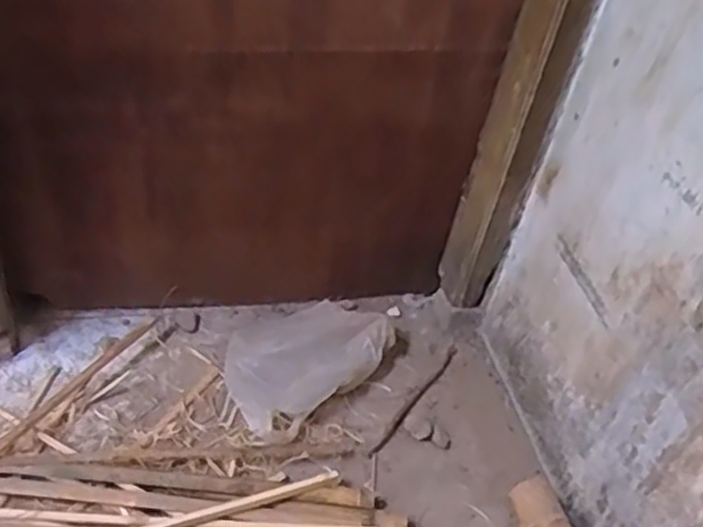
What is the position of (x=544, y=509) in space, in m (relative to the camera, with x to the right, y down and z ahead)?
(0.290, 0.372, 1.157)

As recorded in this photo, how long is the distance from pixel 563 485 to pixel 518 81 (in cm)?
63.9

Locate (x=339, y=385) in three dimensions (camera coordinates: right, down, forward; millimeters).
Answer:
(-21, 212, 1309)

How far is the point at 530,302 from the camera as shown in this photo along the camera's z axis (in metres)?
1.368

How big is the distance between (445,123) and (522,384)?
47.5 cm

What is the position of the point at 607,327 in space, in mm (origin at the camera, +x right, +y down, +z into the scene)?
(360, 96, 1130)

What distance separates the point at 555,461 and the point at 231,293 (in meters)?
0.678

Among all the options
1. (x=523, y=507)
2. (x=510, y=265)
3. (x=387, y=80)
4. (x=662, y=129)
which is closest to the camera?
(x=662, y=129)

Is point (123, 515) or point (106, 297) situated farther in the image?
point (106, 297)

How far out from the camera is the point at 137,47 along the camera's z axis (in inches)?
46.57

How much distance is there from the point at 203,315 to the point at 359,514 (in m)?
0.530

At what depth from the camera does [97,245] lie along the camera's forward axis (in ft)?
4.684

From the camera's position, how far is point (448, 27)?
1262mm

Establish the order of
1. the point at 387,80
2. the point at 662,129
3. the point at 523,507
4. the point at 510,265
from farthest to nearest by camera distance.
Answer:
the point at 510,265
the point at 387,80
the point at 523,507
the point at 662,129

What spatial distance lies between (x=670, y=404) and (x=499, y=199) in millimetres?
474

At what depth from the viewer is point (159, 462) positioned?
46.45 inches

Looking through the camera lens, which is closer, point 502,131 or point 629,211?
point 629,211

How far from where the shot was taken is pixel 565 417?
1240 millimetres

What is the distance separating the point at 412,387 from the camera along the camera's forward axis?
1413mm

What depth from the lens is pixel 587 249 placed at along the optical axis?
1201mm

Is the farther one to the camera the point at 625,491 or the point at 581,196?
the point at 581,196

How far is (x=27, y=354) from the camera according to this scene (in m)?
1.352

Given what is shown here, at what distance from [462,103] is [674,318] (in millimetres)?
534
